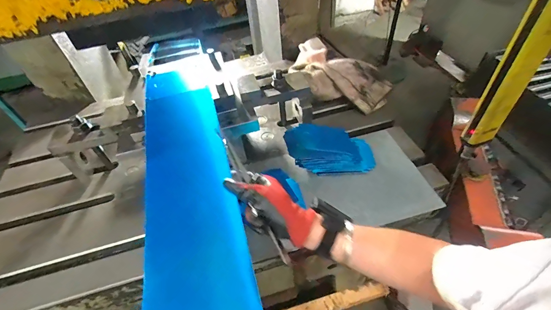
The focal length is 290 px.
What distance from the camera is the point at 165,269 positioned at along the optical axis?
40.6cm

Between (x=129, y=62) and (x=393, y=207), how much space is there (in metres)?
1.54

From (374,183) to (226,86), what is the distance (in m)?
0.40

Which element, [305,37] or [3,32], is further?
[305,37]

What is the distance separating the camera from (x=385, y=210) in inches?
24.35

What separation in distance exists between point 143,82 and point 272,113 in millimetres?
349

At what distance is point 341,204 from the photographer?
0.63 meters

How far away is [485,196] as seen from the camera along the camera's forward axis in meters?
0.78

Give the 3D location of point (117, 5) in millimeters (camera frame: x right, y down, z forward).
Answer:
(-169, -159, 309)

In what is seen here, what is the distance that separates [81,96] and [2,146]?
1620 mm

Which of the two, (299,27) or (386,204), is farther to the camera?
(299,27)

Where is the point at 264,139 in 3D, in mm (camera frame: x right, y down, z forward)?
(-31, -42, 800)

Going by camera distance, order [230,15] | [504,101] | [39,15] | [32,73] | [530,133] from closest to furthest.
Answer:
[39,15] → [504,101] → [32,73] → [530,133] → [230,15]

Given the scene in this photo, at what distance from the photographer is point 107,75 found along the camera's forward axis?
1133mm

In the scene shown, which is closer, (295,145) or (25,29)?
(25,29)

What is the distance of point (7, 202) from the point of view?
2.429 ft

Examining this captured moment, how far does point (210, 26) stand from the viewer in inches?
96.18

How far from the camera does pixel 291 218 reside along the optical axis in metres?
0.41

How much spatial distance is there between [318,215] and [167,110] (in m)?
0.39

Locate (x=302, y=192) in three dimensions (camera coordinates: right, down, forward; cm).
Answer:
(6.1, 8.4, 65.5)

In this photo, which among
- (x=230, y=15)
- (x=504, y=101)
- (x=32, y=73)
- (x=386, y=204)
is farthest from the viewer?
(x=230, y=15)

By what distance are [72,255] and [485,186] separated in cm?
103.0

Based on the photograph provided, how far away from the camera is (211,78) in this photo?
2.188ft
